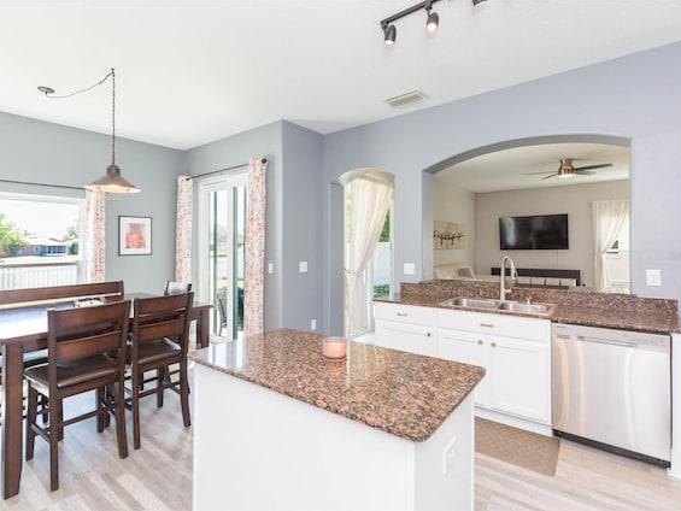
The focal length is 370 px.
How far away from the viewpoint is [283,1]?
80.1 inches

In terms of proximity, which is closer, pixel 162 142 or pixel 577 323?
pixel 577 323

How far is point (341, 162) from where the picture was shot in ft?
13.9

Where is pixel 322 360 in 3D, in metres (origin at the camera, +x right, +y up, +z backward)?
(-0.08, -0.44, -1.53)

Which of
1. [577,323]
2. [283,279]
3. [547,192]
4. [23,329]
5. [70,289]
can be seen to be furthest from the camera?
[547,192]

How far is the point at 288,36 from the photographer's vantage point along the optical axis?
93.3 inches

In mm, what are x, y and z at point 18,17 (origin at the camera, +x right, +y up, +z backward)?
(-1907, 1409, -2106)

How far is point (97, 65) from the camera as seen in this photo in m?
2.67

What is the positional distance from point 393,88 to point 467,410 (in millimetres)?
2701

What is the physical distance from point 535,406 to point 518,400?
0.36 ft

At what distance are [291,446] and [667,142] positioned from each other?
10.2 ft

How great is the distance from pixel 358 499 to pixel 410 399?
335mm

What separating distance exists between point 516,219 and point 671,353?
20.0 feet

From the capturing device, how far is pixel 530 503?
1976 mm

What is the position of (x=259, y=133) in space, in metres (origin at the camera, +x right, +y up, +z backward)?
(-0.93, 1.40, -4.18)

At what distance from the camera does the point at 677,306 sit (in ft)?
8.47

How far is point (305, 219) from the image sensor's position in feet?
13.8

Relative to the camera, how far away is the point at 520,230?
25.6ft

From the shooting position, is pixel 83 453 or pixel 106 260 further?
pixel 106 260

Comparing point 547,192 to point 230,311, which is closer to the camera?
point 230,311

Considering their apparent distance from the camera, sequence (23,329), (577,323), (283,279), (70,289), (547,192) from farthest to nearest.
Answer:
(547,192), (283,279), (70,289), (577,323), (23,329)

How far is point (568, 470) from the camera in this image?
2257mm

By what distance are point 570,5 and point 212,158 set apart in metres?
3.98
